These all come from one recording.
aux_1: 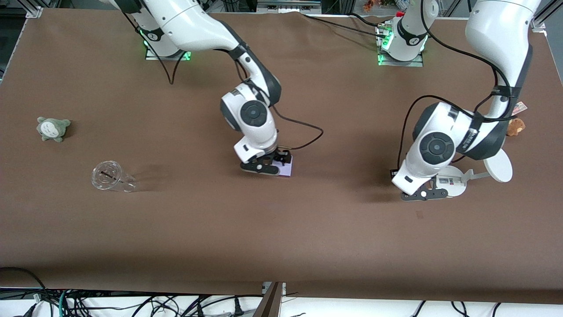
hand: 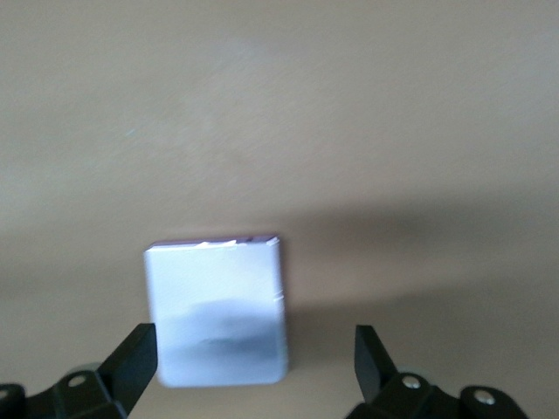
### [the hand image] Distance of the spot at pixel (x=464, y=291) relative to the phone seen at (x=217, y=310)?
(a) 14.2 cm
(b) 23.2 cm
(a)

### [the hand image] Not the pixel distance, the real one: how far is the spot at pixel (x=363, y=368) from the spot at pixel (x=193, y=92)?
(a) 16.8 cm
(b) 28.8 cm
(a)

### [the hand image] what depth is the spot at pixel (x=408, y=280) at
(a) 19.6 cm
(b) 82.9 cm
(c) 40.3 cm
(a)

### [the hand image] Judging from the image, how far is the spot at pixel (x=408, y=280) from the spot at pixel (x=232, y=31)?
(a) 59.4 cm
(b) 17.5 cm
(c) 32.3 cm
(b)

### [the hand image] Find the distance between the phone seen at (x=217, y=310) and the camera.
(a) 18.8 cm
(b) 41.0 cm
(a)

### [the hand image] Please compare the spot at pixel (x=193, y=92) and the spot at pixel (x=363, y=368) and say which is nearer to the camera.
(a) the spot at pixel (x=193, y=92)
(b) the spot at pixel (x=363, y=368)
(b)

